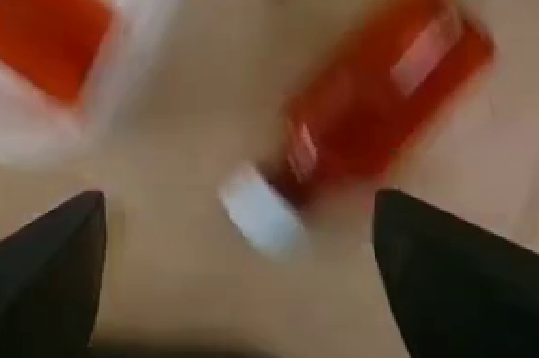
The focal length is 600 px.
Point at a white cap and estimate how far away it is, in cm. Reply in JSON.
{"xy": [262, 214], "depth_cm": 20.9}
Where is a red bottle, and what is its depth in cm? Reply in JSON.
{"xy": [402, 63], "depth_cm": 20.1}
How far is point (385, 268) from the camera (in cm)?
10.0
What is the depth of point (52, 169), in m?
0.253
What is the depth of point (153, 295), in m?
0.244
